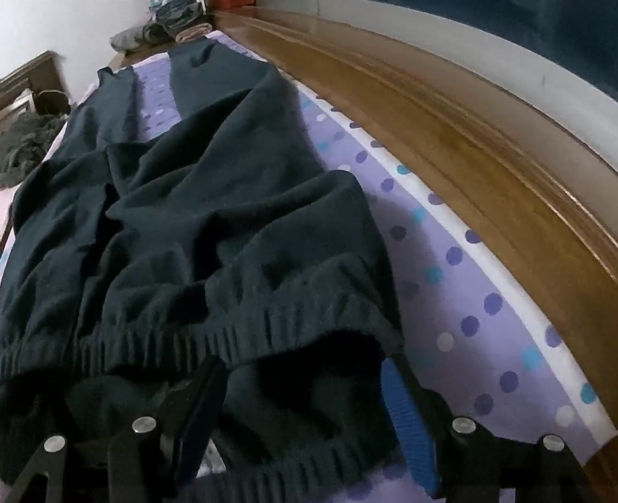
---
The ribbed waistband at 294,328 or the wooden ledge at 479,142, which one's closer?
the ribbed waistband
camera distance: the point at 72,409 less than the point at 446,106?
yes
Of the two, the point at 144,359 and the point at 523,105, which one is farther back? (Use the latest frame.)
the point at 523,105
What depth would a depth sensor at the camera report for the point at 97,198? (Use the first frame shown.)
0.246 m
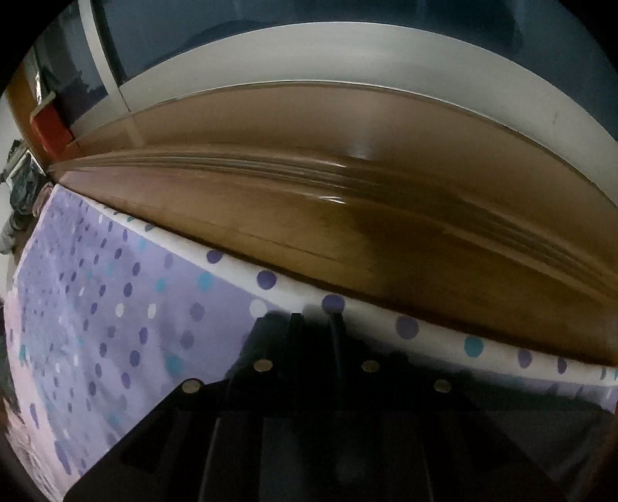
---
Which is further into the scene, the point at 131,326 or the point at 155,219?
the point at 155,219
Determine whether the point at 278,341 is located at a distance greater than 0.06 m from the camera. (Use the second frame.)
yes
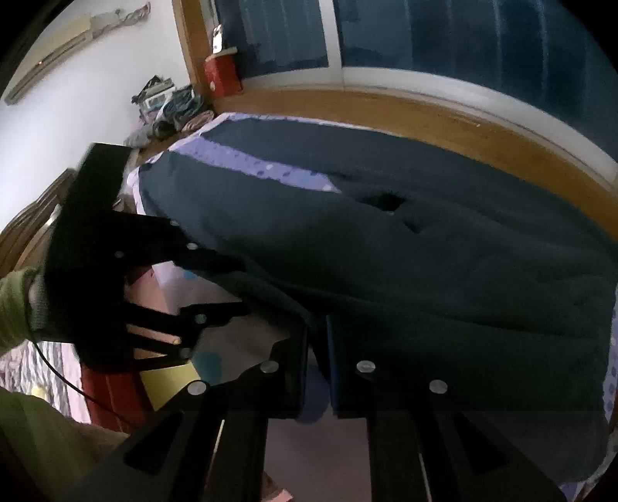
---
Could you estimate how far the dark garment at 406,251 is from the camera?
0.181 m
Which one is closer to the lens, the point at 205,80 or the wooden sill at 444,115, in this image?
the wooden sill at 444,115
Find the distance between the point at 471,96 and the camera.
0.294 m
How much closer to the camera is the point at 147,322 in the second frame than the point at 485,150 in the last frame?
0.139 m
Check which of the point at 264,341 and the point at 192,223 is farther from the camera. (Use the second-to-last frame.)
the point at 192,223
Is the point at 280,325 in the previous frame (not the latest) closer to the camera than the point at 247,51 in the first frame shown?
yes
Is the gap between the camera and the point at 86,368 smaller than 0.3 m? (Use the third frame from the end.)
yes
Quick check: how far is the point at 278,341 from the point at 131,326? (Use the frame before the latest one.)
0.118 m
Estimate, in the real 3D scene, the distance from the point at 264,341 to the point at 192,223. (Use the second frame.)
0.098 m
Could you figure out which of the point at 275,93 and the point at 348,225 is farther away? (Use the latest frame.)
the point at 275,93
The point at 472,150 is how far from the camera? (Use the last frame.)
0.284 m
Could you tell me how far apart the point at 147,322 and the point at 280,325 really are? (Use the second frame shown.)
0.097 m
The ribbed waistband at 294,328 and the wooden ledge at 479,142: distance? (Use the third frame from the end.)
0.158 m
